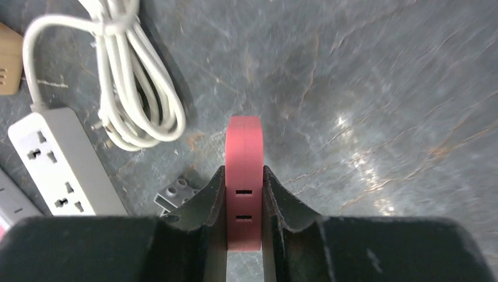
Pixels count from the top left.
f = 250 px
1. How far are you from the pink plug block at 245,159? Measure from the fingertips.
The distance separating the pink plug block at 245,159 from the fingertips is 4.0cm.
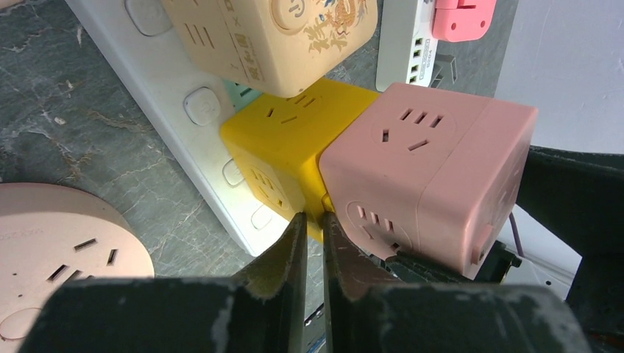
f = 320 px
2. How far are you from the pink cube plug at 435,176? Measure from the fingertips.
The distance separating the pink cube plug at 435,176 from the fingertips is 6.3cm.
